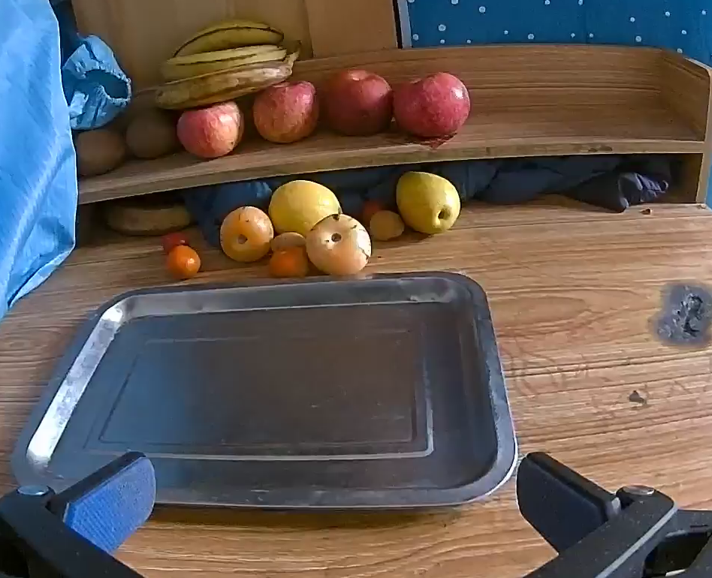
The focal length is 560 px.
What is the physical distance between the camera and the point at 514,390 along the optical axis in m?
0.33

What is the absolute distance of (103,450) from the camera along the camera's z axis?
1.035 feet

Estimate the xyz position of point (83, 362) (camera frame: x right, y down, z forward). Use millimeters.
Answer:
(-201, 53, 380)

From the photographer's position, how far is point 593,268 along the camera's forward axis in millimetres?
421

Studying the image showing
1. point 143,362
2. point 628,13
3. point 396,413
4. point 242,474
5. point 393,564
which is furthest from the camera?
point 628,13

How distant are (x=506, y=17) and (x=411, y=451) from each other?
443mm

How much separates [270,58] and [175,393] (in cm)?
34.2

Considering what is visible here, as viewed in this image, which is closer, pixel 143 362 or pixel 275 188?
pixel 143 362

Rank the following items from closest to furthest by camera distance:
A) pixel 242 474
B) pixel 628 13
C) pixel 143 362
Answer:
pixel 242 474
pixel 143 362
pixel 628 13

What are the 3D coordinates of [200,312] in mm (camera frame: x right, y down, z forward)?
(-121, 18, 427)

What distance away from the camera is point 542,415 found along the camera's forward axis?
1.007 feet

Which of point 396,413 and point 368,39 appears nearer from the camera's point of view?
point 396,413

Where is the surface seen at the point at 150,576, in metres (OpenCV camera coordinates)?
(-0.103, 0.144, 0.242)

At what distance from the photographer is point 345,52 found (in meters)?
0.55

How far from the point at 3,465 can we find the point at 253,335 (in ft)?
0.66

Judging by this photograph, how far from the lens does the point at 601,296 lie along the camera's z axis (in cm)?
38.9

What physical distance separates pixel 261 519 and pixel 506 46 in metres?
0.49

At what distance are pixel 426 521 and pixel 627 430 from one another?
0.420 feet

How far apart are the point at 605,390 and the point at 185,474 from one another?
253 millimetres

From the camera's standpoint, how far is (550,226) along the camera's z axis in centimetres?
48.0

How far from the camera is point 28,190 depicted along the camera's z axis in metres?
0.46

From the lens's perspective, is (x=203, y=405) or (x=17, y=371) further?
(x=17, y=371)

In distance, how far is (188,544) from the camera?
0.847 ft
